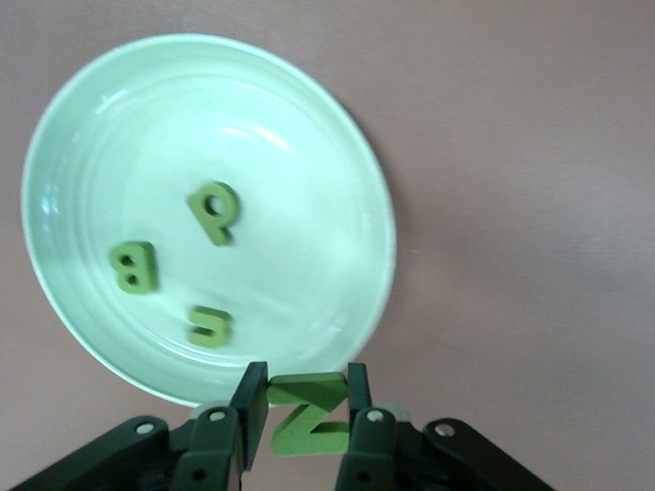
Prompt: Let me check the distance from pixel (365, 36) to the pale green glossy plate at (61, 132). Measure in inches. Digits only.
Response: 6.5

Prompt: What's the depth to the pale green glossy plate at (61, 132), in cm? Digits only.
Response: 20.5

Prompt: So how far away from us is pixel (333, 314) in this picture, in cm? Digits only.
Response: 22.4

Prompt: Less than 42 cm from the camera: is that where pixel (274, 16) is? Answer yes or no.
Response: Yes.

